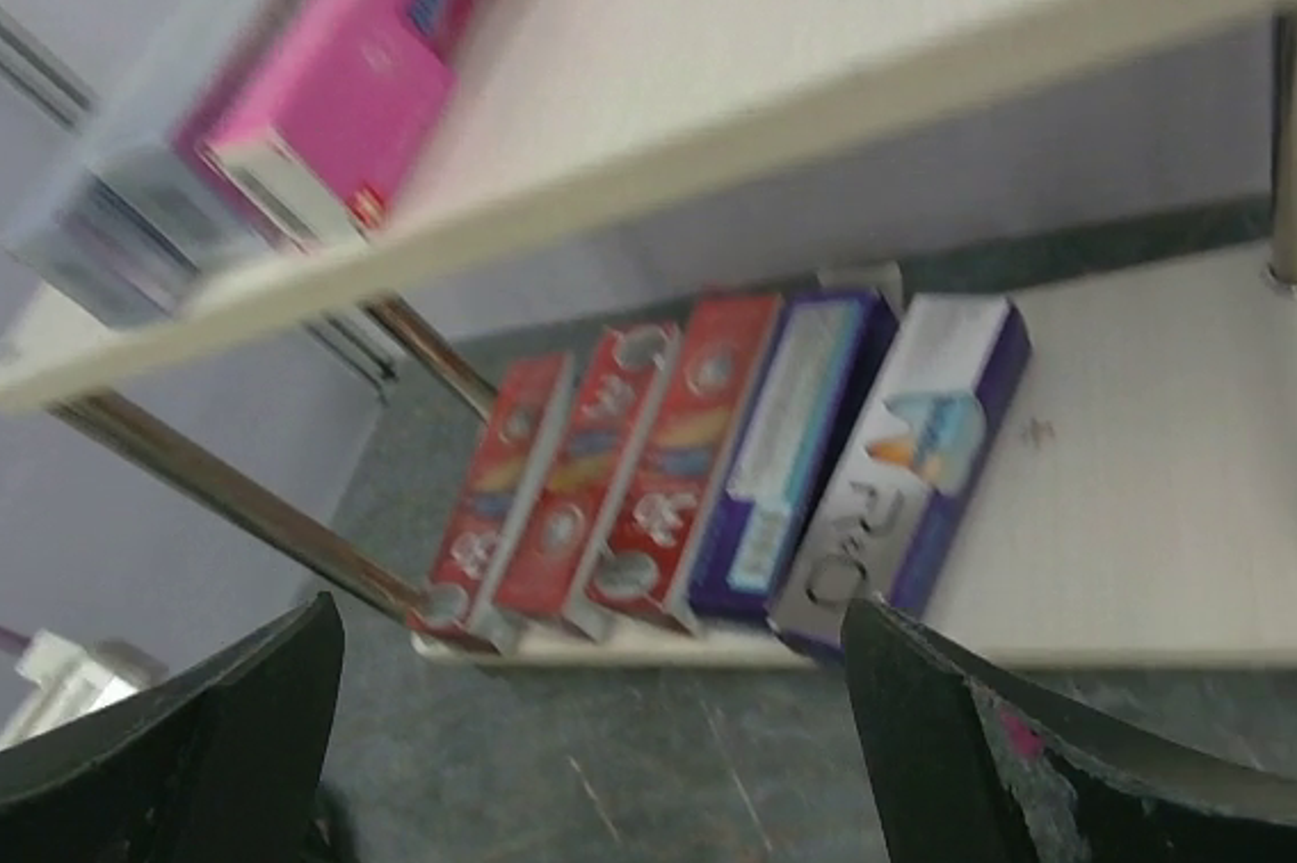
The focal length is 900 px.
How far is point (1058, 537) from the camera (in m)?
0.39
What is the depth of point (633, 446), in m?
0.50
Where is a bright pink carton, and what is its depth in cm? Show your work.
Location: (320, 138)
Edge pixels: (295, 21), (435, 123)
Span in pixels = sqrt((435 - 295)^2 + (123 - 21)^2) = 173 px
True span: about 4.5 cm
Distance from the camera = focal length * true span / span in pixels = 900 * 4.5 / 173 = 23.4 cm
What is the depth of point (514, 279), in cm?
75.6
